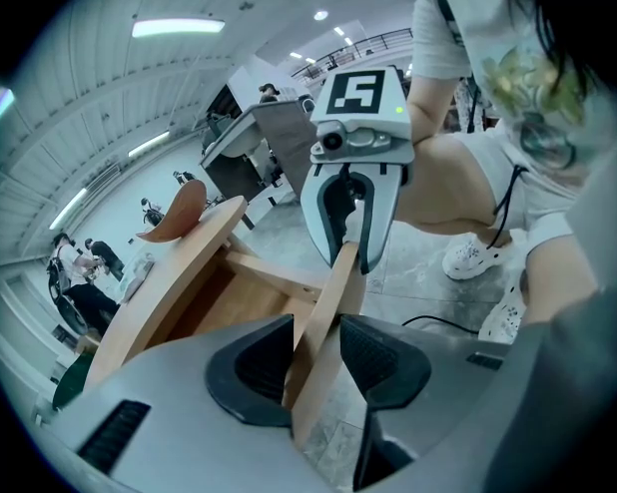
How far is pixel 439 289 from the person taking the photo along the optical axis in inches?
15.38

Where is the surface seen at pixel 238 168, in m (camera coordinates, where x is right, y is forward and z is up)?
(-0.664, 1.246, 0.731)

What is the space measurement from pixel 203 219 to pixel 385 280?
24.99 inches

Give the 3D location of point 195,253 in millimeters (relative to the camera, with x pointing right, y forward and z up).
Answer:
(-147, 170, -10)

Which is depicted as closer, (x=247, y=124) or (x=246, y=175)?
(x=247, y=124)

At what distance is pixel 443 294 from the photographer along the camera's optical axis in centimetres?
37.4

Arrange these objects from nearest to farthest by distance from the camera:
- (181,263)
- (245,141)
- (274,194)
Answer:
(181,263) → (245,141) → (274,194)

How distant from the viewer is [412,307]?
402 mm

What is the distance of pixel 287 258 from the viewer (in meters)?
0.877

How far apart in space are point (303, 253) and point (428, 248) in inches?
24.39

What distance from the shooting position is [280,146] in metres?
0.727

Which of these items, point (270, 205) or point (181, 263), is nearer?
point (181, 263)

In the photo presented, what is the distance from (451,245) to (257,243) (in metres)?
1.222

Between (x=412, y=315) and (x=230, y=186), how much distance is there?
1.527 metres

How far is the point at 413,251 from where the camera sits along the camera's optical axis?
1.762ft

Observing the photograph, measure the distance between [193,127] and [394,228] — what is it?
5.998 meters

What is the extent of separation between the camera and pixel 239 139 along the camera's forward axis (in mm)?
746

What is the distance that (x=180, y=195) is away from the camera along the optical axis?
0.265m

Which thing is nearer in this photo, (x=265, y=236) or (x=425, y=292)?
(x=425, y=292)

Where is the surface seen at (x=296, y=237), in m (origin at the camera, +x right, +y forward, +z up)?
(-0.084, 1.003, 0.064)

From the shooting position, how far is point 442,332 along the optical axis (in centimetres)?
30.5

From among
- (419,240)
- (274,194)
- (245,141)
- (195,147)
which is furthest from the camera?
(195,147)

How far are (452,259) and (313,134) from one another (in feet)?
3.792
